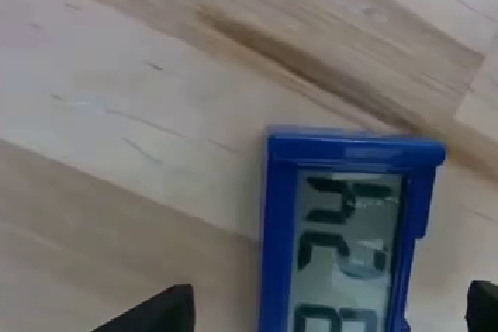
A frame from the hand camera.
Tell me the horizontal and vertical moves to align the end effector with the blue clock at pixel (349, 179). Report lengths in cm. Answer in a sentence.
You'd go 0.0 centimetres to the right and 3.3 centimetres up.
